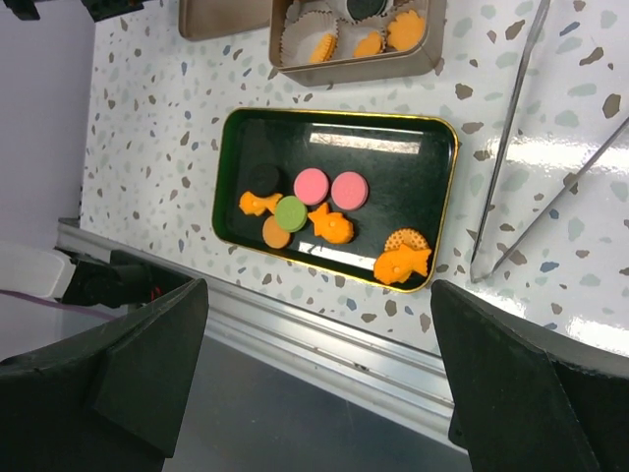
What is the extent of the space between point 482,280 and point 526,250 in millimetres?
51

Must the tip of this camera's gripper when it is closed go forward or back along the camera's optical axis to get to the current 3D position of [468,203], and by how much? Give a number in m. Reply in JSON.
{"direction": "forward", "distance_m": 0.246}

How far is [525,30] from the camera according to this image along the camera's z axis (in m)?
0.363

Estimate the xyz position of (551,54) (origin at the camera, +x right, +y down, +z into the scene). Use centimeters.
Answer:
(21.2, -17.3, 35.3)

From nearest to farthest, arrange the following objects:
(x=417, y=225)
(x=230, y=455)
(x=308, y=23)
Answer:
(x=417, y=225)
(x=308, y=23)
(x=230, y=455)

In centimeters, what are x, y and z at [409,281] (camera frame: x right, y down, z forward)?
(9.3, 4.2, 41.3)

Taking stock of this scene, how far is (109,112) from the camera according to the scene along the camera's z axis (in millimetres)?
691

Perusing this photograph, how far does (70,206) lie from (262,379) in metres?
0.575

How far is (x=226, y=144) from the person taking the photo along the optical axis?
0.530 m

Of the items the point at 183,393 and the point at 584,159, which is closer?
the point at 183,393

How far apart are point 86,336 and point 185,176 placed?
54.7cm

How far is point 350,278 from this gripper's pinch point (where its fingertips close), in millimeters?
319

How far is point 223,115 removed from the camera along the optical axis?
1.821 feet

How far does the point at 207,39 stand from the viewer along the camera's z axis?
56.3cm

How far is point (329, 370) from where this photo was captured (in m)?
0.480

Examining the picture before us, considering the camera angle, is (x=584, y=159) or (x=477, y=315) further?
(x=584, y=159)

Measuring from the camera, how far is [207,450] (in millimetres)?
588

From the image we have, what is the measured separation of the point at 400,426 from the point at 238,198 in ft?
1.172

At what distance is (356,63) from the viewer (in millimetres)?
394

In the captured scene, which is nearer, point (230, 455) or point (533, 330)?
point (533, 330)

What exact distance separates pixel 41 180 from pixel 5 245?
353mm

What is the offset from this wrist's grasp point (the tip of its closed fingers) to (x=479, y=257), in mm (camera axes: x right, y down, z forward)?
(161, -3, 243)

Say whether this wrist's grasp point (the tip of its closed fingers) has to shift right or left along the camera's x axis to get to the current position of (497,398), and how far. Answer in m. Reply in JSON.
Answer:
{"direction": "right", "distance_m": 0.045}

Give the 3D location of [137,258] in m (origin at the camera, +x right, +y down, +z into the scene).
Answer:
(-0.316, 0.027, 0.656)

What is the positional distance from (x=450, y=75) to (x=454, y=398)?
0.365 meters

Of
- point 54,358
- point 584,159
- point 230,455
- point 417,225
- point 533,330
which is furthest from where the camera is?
point 230,455

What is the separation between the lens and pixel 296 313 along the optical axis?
19.86 inches
